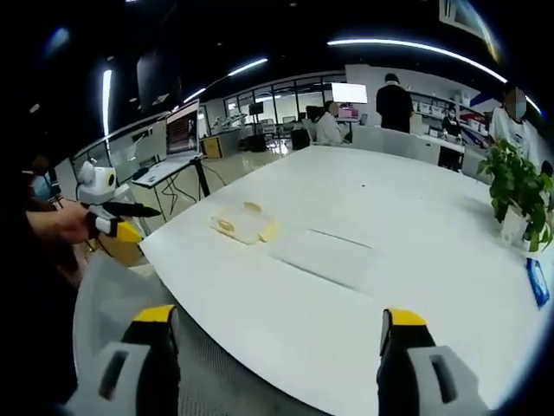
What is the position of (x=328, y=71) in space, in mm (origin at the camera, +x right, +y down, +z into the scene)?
(1486, -4372, 3758)

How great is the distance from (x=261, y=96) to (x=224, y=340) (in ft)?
20.193

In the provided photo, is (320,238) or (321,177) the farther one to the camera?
(321,177)

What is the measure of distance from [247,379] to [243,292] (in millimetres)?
148

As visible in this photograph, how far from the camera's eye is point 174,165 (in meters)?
0.639

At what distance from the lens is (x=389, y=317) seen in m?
0.081

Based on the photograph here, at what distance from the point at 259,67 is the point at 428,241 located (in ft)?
18.303

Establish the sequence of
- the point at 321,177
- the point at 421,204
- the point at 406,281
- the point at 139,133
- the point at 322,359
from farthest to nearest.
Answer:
the point at 139,133
the point at 321,177
the point at 421,204
the point at 406,281
the point at 322,359

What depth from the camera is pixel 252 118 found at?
459.8cm

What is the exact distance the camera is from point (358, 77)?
130.24 inches

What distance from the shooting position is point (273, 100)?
471.9cm

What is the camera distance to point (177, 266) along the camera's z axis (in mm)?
361

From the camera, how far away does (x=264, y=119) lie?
5005 millimetres

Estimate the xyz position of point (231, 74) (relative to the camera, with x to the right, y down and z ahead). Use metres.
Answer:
(-1.159, -3.806, 3.407)

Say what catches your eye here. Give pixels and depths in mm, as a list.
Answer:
- laptop [180, 134]: 682 mm
- container [245, 225]: 454 mm

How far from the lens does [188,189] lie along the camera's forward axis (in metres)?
2.886

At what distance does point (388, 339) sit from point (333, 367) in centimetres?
15.8
